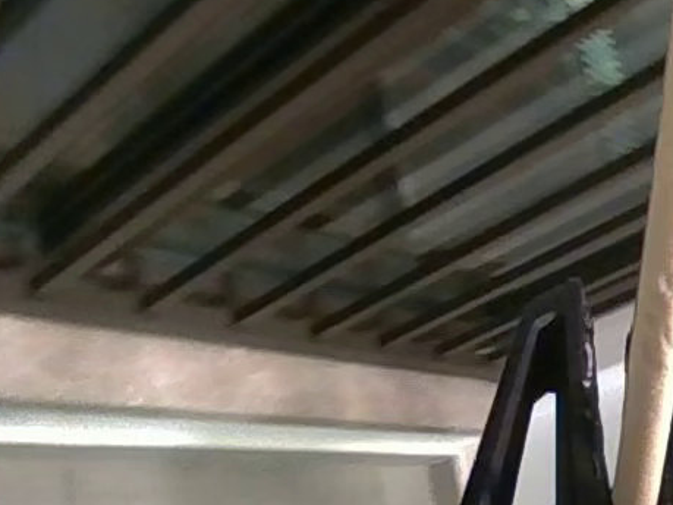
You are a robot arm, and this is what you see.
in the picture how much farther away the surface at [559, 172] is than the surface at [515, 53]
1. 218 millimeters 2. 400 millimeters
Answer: 1
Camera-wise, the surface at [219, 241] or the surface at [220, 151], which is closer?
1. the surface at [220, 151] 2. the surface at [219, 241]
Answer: 1
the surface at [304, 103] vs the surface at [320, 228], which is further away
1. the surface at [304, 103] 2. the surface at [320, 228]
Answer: 2
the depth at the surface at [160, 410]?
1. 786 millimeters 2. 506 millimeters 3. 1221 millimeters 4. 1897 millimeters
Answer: 3
